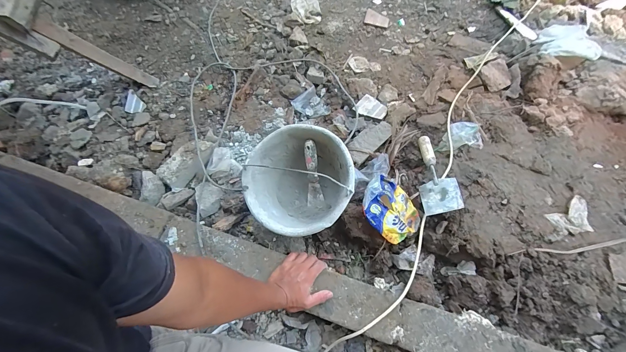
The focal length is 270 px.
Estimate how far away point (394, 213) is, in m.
0.697
